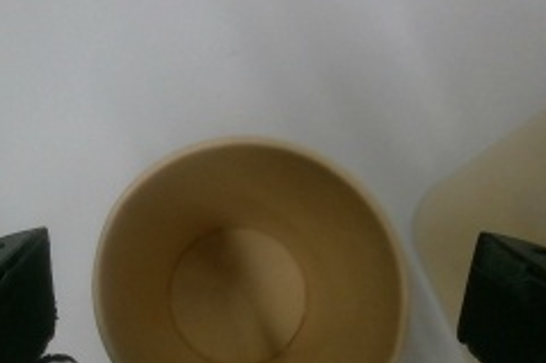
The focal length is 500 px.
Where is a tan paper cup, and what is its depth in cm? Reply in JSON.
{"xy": [250, 277], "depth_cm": 19.4}
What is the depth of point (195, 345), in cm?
19.1
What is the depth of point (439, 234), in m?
0.171
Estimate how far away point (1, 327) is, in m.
0.075
